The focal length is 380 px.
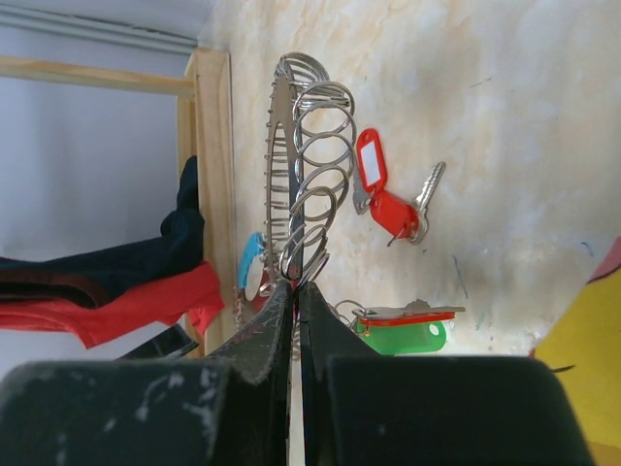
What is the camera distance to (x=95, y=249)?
81.1 cm

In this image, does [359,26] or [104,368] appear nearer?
[104,368]

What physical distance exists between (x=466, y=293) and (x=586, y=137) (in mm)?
92

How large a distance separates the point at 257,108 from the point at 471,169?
35.2 cm

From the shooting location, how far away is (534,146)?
16.6cm

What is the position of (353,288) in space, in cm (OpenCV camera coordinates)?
(3.4, 4.1, 30.1)

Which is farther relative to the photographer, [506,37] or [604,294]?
[506,37]

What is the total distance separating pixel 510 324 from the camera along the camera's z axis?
7.05 inches

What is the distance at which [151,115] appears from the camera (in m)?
0.83

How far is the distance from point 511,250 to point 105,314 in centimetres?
47.9

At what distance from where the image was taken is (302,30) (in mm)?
365

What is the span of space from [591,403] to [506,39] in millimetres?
156

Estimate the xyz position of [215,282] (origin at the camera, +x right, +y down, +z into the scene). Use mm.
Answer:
(-139, 67, 560)

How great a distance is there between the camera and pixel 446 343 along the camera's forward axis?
21.5 centimetres

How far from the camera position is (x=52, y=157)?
76.5cm

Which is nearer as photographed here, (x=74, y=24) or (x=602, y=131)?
(x=602, y=131)

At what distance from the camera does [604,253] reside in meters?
0.14
